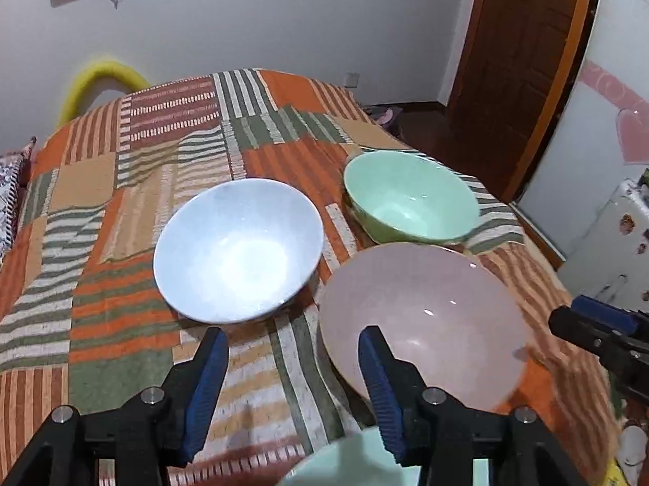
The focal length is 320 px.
Suppose the photo fades out column by column, beginning on the left. Is the pink bowl seen at 425,327 gone before the middle of the picture?
1) no
2) yes
1) no
Is a leftward sweep from the image centre the one that risks meeting the pink bowl seen at 425,327?
1) no
2) yes
1) no
